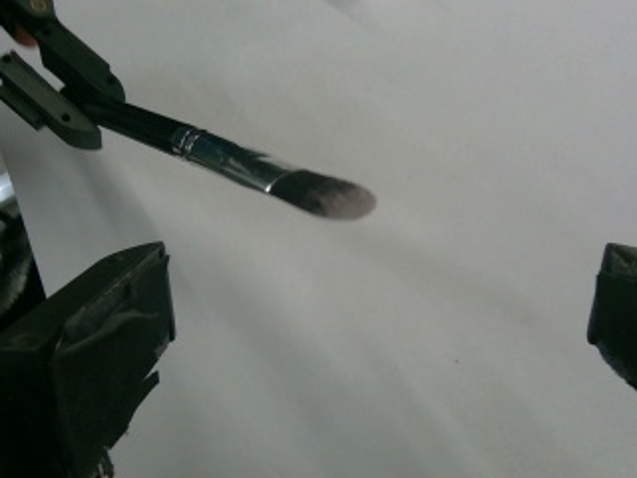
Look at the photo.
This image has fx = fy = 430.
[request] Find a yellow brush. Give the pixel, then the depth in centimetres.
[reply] There isn't a yellow brush in this view.
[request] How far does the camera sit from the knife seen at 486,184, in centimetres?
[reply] I can't find the knife in this picture.
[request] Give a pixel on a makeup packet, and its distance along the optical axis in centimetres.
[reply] I can't spot any makeup packet.
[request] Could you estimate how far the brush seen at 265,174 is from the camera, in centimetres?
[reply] From where the picture was taken, the brush seen at 265,174 is about 12 centimeters away.
